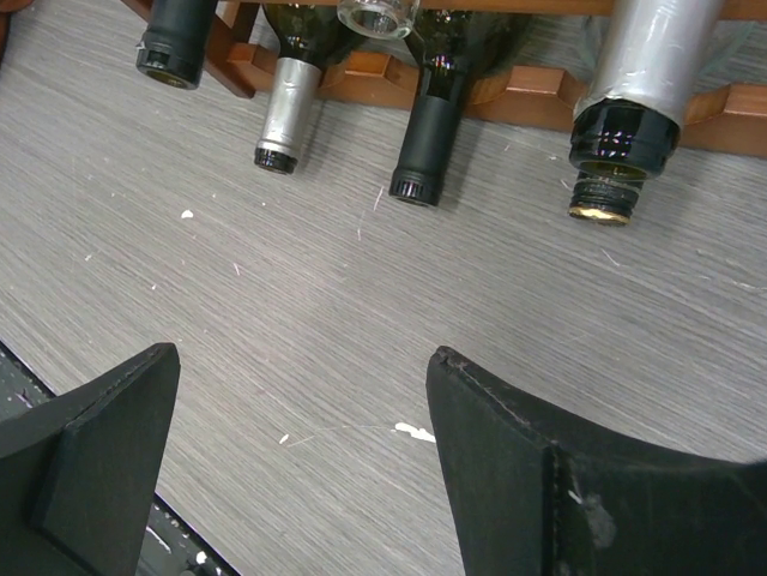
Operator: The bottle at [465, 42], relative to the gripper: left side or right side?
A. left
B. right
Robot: B. right
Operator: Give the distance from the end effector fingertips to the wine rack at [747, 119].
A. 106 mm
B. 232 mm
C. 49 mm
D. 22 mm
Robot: B. 232 mm
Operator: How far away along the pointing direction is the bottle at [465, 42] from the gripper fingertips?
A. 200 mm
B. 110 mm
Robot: A. 200 mm
